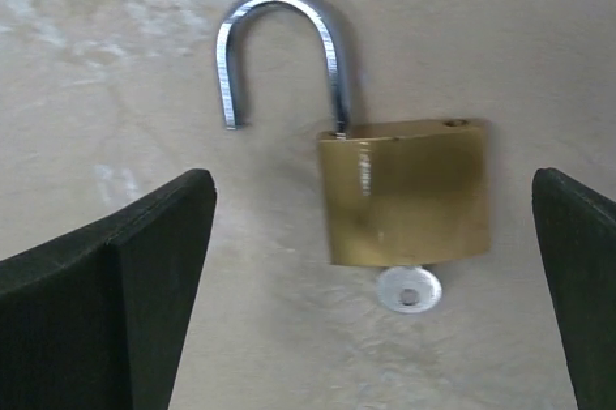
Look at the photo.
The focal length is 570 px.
Looking through the camera, the thin steel shackle @ x=265, y=0 is about 0.164m away.
The straight-line distance between the gripper tips and the long padlock @ x=403, y=176 is 0.014m.
Taken left-right from the claw, the thin steel shackle @ x=265, y=0 is located 0.031m left.
